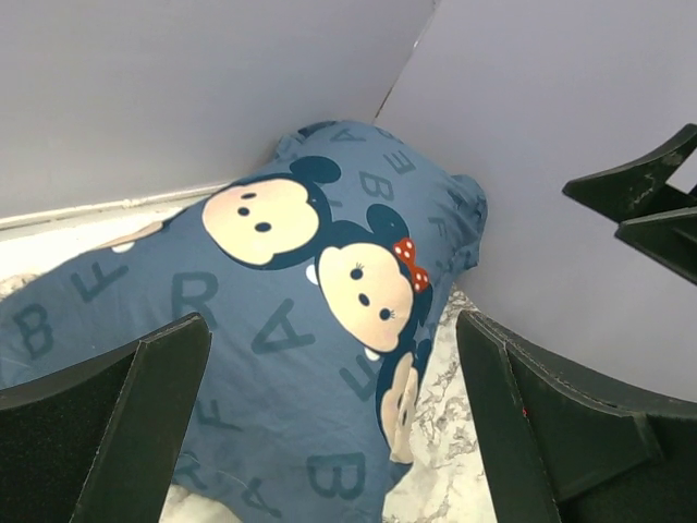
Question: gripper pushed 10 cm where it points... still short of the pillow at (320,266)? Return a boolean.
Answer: true

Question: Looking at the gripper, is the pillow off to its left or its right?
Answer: left

